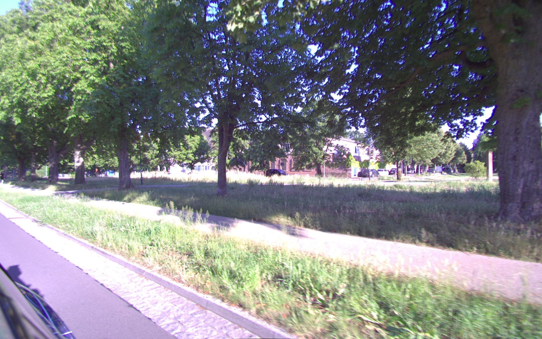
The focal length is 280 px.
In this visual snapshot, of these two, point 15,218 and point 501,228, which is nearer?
point 501,228

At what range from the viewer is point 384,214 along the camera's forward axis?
23.6ft

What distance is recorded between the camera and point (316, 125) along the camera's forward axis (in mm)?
12259

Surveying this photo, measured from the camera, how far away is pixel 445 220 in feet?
20.4

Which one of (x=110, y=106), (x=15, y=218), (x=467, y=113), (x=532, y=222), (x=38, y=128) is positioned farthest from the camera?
(x=38, y=128)

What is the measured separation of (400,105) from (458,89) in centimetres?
141

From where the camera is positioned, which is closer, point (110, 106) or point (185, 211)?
point (185, 211)

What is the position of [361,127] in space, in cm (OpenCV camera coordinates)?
(334, -140, 994)

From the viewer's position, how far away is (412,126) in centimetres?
974

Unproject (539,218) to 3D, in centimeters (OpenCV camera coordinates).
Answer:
(523, 93, 540)

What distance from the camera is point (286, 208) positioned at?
8669 mm

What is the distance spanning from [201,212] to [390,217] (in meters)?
5.83

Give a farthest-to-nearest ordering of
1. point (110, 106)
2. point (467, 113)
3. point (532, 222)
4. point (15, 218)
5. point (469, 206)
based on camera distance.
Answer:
point (110, 106)
point (15, 218)
point (467, 113)
point (469, 206)
point (532, 222)

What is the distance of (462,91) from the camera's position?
7.73 m

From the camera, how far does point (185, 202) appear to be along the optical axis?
35.1ft

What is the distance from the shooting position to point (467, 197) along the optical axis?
9.10 m

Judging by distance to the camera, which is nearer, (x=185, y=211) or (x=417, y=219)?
(x=417, y=219)

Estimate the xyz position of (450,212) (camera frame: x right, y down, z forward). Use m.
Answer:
(4.37, 1.02, 6.71)

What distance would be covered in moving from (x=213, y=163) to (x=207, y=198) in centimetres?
3727

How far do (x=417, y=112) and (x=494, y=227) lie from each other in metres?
5.00

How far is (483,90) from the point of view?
703cm

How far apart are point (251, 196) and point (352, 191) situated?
5.06 metres

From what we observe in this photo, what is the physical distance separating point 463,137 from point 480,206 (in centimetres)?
366
